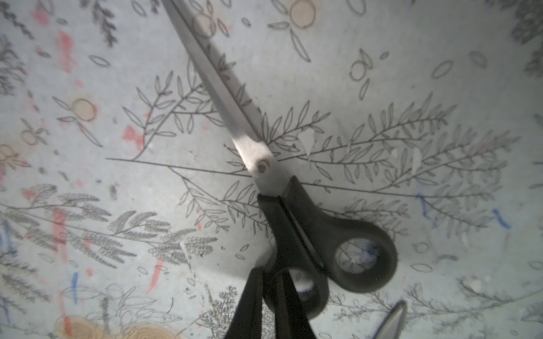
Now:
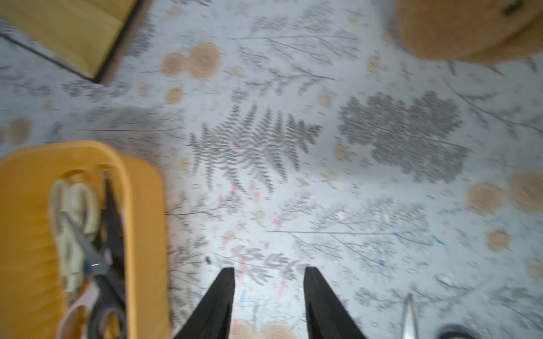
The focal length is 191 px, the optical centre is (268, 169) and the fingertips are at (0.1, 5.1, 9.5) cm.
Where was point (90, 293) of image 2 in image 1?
out of view
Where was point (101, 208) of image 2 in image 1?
out of view
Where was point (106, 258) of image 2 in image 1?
out of view
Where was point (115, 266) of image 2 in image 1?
out of view
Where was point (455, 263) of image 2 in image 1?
[506, 262]
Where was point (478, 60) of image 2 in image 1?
out of view
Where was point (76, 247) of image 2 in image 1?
out of view
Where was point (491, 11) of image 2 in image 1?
out of view
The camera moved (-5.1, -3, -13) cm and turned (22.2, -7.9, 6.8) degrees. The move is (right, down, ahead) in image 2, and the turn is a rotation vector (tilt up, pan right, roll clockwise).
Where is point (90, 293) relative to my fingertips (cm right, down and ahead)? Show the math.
Same point in image 1: out of view, so can't triangulate
Depth by eye ≈ 21.0 cm
Right of the camera ≈ -19.8 cm
Down from the camera ≈ 12.9 cm
From the fingertips = (right, down, depth) - fingertips = (-19.8, 12.9, 21.0) - (0.1, 5.1, 9.5) = (-19.9, 7.8, 11.5) cm
If I closed now, would that point be between the fingertips? no
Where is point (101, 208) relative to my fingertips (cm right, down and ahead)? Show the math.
Same point in image 1: out of view, so can't triangulate
Depth by eye ≈ 23.4 cm
Right of the camera ≈ -20.7 cm
Down from the camera ≈ 4.5 cm
From the fingertips = (right, down, depth) - fingertips = (-20.7, 4.5, 23.4) - (0.1, 5.1, 9.5) = (-20.8, -0.6, 13.9) cm
If I closed now, would that point be between the fingertips? no
